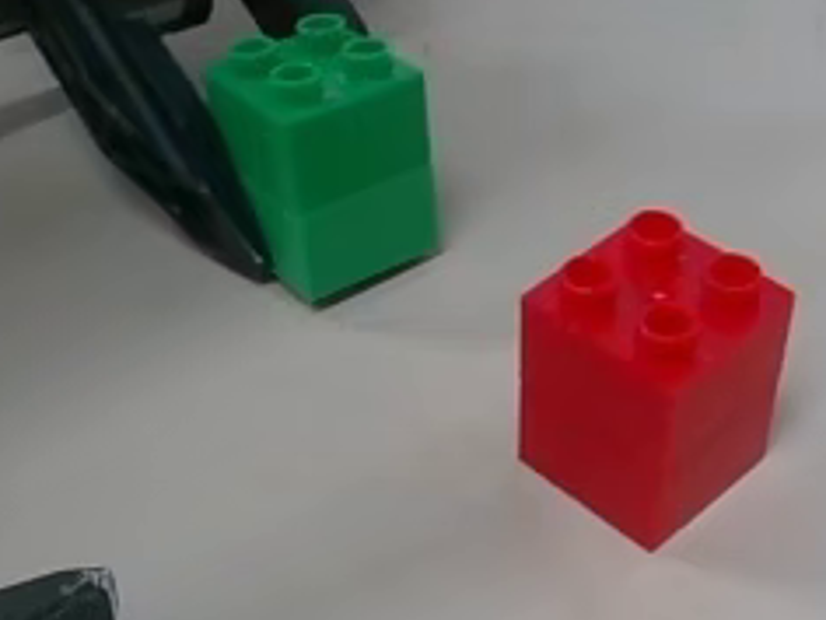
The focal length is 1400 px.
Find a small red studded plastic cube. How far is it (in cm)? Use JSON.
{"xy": [656, 341], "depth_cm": 19.7}
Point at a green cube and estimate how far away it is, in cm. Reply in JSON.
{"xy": [320, 106], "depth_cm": 23.8}
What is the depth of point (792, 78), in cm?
30.9
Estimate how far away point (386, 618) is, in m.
0.211
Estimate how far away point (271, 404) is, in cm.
24.2
